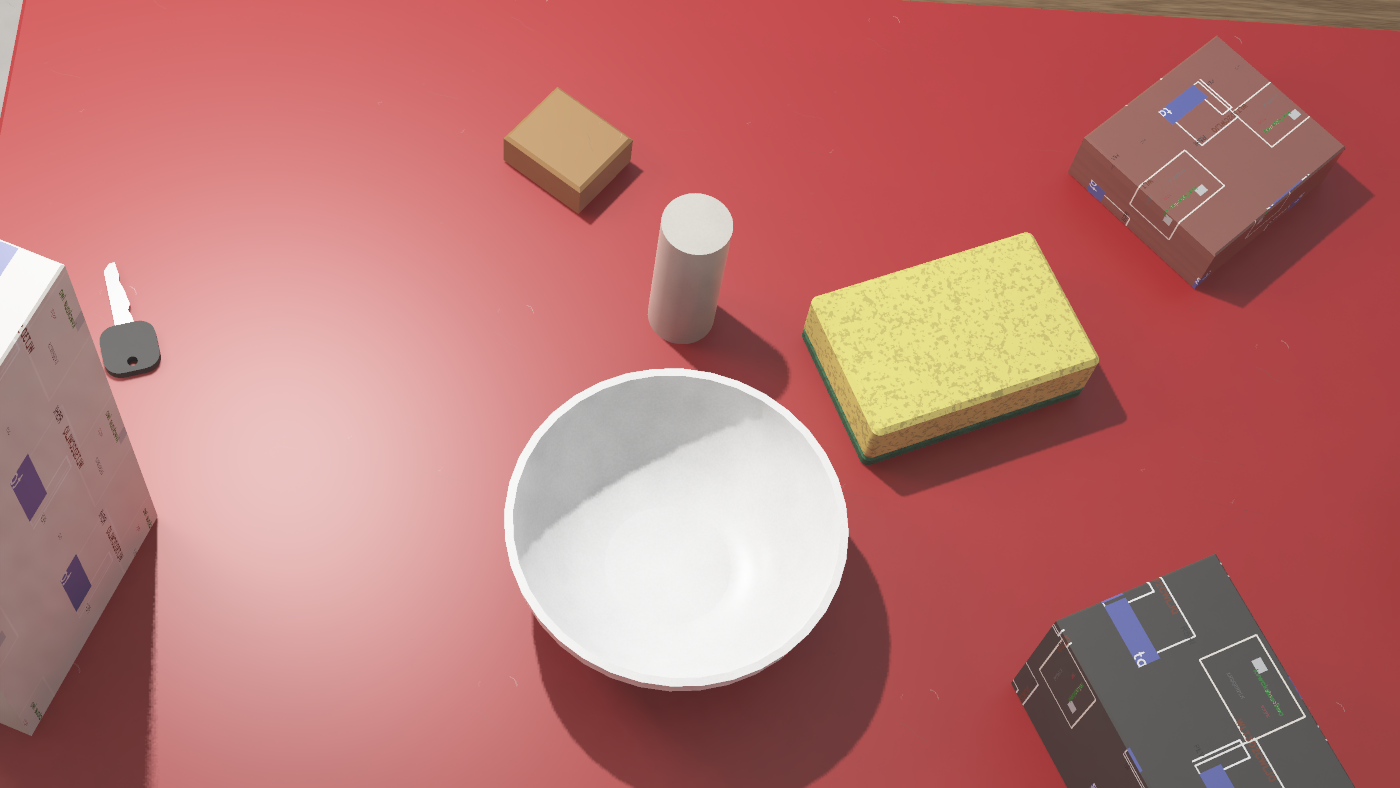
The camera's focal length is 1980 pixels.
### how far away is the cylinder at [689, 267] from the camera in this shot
About 73.2 cm

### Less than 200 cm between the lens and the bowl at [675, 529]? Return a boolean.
True

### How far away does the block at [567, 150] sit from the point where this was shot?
About 80.0 cm

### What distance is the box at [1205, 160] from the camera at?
About 81.7 cm

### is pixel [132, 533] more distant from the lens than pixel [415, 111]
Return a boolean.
False

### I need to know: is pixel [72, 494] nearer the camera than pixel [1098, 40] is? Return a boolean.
True

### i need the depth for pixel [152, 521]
About 72.7 cm

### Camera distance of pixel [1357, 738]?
About 73.7 cm

